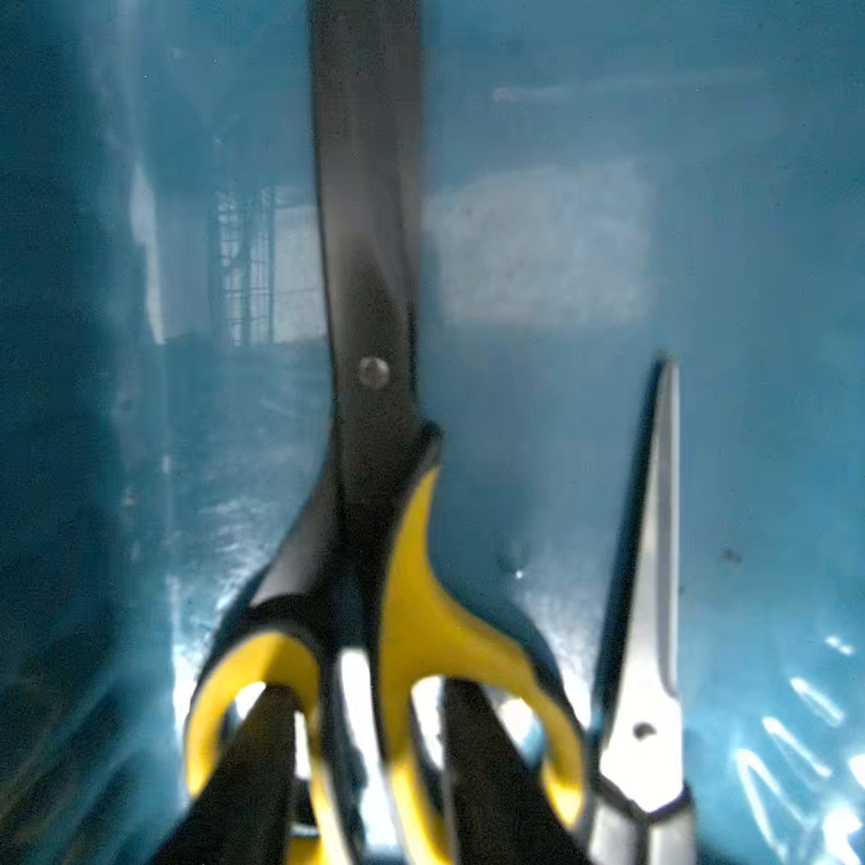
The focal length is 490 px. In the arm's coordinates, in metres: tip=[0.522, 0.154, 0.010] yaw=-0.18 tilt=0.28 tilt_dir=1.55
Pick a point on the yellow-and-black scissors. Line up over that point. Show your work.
Yellow-and-black scissors: pixel (350, 551)
Going straight down, the gripper lands at: (402, 705)
Error right in the picture ≈ -0.009 m
Error up in the picture ≈ 0.032 m
Picture right, in the arm's axes = (cos(yaw), sin(yaw)) = (cos(-0.18), sin(-0.18)) = (0.984, -0.179)
Picture up, in the arm's axes = (-sin(yaw), cos(yaw)) = (0.179, 0.984)
Move = error right · picture right + error up · picture up = -0.009 · (0.984, -0.179) + 0.032 · (0.179, 0.984) = (-0.003, 0.033) m
Target = tip + move = (0.522, 0.154) + (-0.003, 0.033) = (0.519, 0.187) m
Distance to move = √((-0.003)² + 0.033²) = 0.033 m
Already lined up (within 0.02 m)? 0.033 ≥ 0.02, so no
